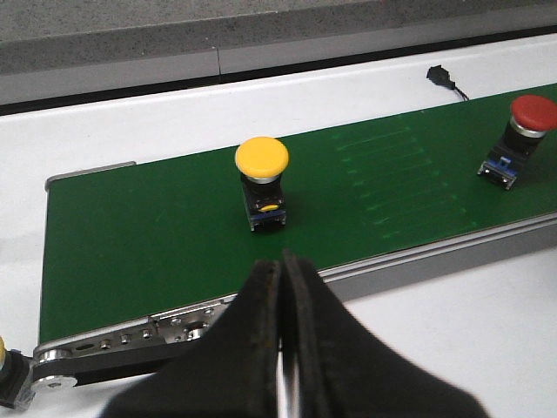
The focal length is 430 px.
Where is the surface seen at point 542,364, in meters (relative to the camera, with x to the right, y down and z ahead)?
(0.217, 0.144, 0.354)

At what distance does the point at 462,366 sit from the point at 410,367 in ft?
1.09

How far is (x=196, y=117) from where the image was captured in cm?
52.9

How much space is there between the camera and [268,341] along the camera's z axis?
0.254ft

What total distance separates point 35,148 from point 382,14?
0.45 metres

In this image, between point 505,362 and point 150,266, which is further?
point 505,362

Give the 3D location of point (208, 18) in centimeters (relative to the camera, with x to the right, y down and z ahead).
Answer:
(-8.1, -19.7, 49.4)

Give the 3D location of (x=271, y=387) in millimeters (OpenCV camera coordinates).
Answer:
(-1, 32, 70)

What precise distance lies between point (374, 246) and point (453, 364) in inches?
4.68

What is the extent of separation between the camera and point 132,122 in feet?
1.71

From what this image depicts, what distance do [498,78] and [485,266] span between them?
0.981 feet

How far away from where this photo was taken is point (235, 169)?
390mm

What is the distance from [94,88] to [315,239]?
0.36 metres

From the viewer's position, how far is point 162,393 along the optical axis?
6.0cm

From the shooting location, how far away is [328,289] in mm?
98

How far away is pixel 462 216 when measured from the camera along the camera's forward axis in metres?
0.36

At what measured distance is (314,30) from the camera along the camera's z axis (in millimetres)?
539

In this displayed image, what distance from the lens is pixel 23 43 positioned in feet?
1.52

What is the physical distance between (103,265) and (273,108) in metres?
0.30

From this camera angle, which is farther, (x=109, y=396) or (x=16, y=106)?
(x=16, y=106)

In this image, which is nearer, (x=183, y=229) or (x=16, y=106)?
(x=183, y=229)

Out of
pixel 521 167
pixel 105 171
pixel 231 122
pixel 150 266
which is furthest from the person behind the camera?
pixel 231 122

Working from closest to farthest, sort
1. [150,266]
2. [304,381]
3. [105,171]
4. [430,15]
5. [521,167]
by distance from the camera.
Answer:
[304,381], [150,266], [521,167], [105,171], [430,15]
